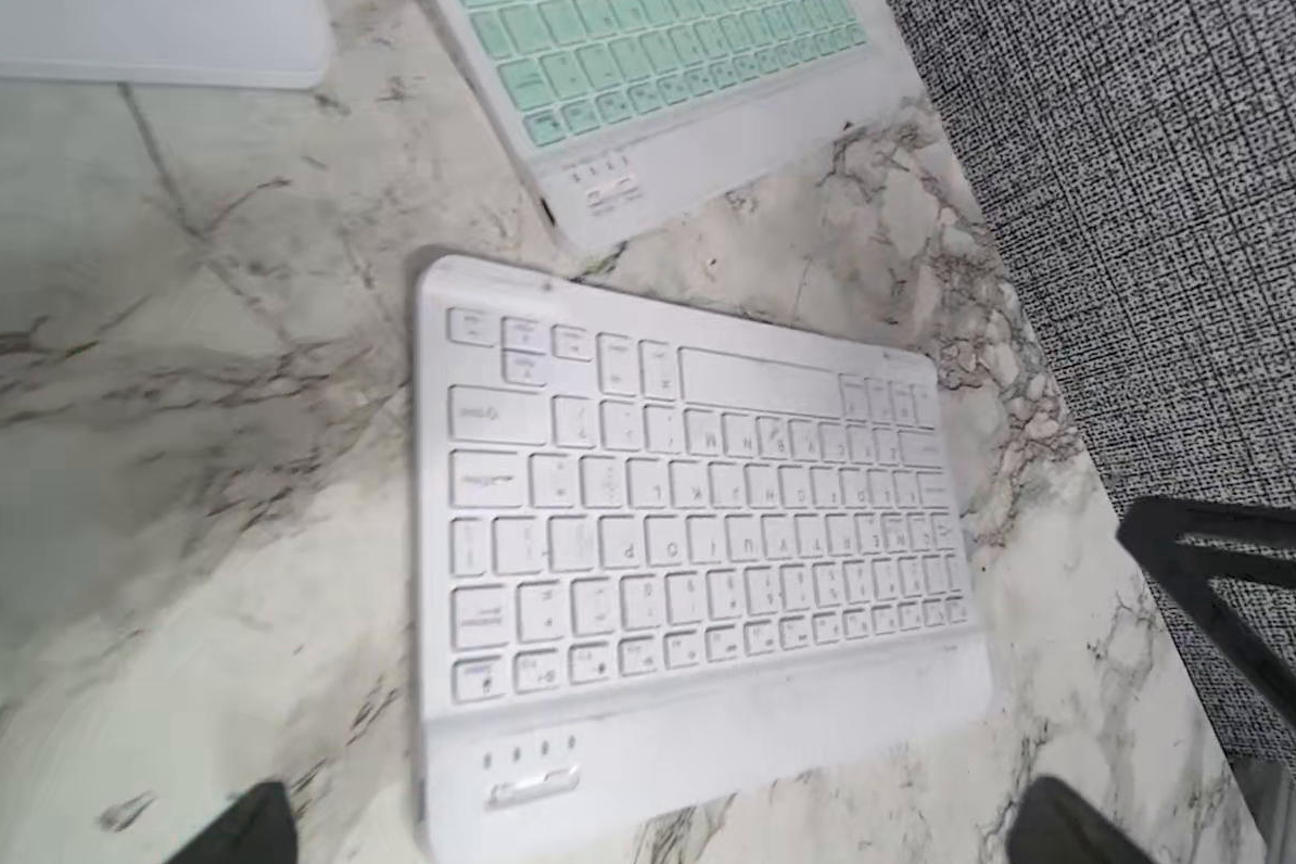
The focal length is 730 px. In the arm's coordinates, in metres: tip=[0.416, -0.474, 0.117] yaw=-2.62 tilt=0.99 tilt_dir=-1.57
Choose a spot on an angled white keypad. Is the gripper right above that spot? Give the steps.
Angled white keypad: at (694, 529)
Going straight down, the gripper lands at: (386, 754)
Gap right in the picture ≈ 0.093 m
Gap up in the picture ≈ 0.058 m
Picture right, in the arm's axes = (cos(yaw), sin(yaw)) = (cos(-2.62), sin(-2.62)) = (-0.867, -0.498)
Picture up, in the arm's axes = (-sin(yaw), cos(yaw)) = (0.498, -0.867)
Move = gap right · picture right + gap up · picture up = 0.093 · (-0.867, -0.498) + 0.058 · (0.498, -0.867) = (-0.052, -0.097) m
Goal = tip + move = (0.416, -0.474) + (-0.052, -0.097) = (0.364, -0.571) m
Distance to move = √((-0.052)² + (-0.097)²) = 0.110 m
Lined up (within 0.02 m)? 0.110 ≥ 0.02, so no
